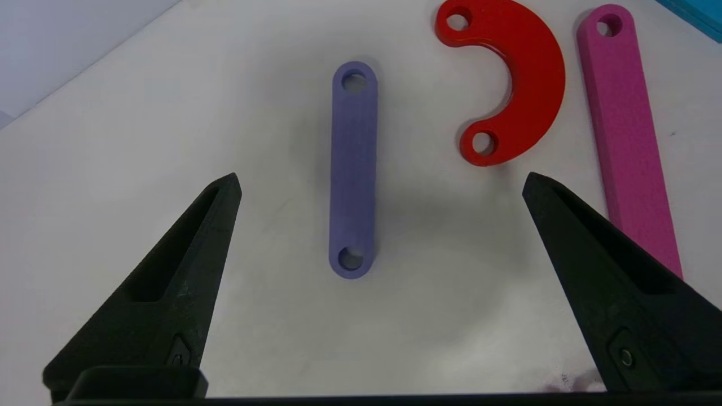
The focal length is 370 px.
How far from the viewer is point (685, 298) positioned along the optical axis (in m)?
0.071

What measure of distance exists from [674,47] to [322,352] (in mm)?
188

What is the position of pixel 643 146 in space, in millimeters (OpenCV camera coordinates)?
(109, -21, 138)

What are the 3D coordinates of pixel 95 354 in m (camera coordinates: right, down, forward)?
(-0.046, 0.027, 0.063)

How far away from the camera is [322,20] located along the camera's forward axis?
15.7cm

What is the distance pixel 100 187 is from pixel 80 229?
21 mm

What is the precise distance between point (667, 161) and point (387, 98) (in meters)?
0.113

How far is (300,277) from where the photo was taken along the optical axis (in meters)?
0.155

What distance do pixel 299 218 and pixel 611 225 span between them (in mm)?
110

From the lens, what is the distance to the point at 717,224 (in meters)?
0.139

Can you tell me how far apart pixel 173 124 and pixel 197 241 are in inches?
3.81

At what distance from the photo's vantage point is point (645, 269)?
7.9cm

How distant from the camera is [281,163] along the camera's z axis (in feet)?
0.515

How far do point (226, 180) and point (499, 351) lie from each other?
0.405ft

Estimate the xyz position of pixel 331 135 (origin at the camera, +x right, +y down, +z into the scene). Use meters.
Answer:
(-0.011, -0.026, 0.148)

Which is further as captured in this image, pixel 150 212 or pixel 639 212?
pixel 150 212

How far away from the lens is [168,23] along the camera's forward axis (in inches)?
6.47

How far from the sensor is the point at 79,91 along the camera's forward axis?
0.168 meters

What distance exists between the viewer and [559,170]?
146mm
